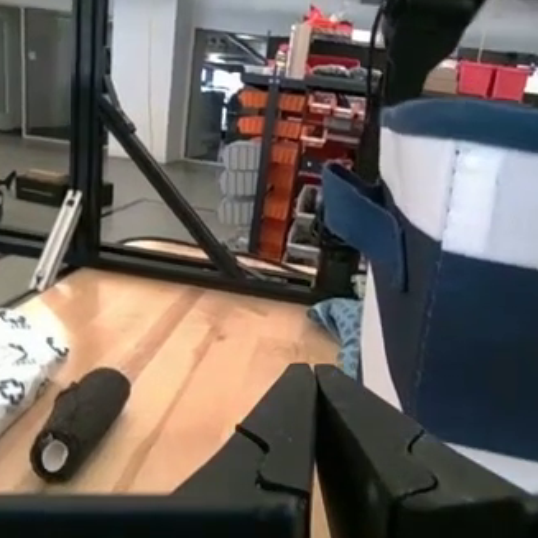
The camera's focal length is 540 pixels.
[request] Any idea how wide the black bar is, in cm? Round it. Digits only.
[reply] 4
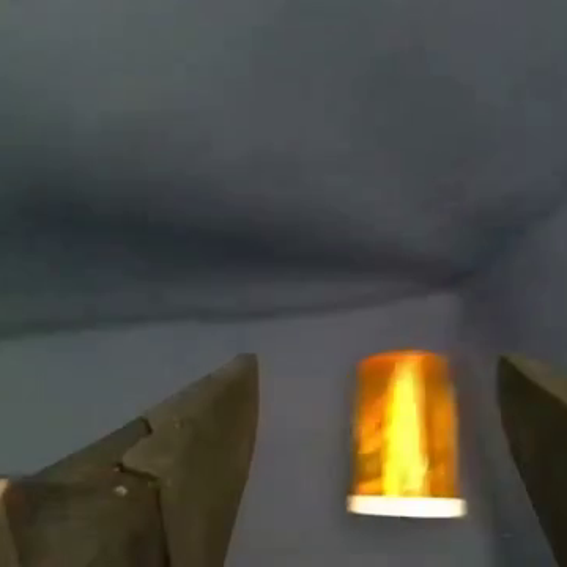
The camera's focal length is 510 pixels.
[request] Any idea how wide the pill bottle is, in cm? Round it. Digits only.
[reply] 5
